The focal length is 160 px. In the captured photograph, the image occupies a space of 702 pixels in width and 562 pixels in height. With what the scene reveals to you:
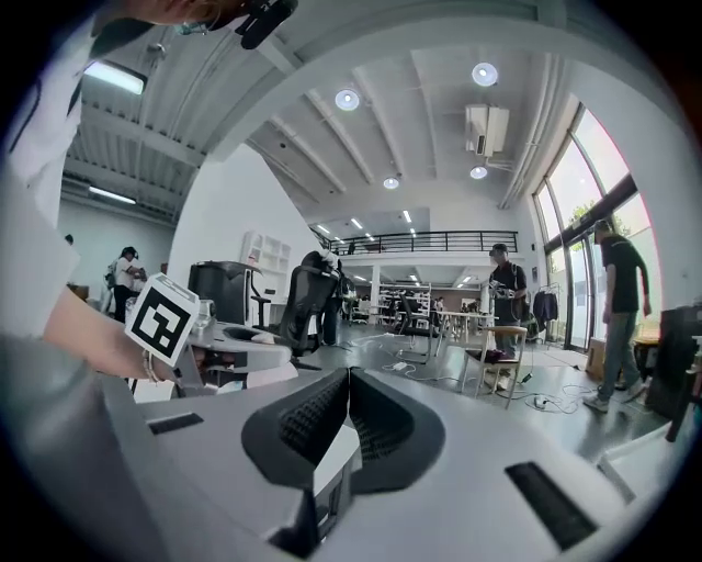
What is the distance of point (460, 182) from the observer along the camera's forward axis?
4338 mm

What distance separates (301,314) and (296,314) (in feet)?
0.135

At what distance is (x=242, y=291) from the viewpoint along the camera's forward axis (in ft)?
4.851

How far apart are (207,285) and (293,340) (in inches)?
40.09

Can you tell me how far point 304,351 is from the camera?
4.118ft

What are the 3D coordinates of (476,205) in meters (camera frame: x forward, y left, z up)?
(4.270, -3.954, 2.474)

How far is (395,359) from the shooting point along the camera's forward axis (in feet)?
6.975

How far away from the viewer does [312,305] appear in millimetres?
1303

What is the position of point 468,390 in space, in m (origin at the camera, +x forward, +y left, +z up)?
(1.210, -1.097, -1.005)

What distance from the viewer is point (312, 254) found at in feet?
4.007

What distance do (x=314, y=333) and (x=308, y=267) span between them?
55.6cm

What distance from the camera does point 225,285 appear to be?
4.474ft

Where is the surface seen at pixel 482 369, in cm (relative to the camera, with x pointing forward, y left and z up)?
(97.2, -97.1, -64.3)

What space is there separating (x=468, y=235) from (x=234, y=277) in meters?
5.831

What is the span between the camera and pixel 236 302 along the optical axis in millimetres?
1427

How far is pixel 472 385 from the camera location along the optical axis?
4.234 feet
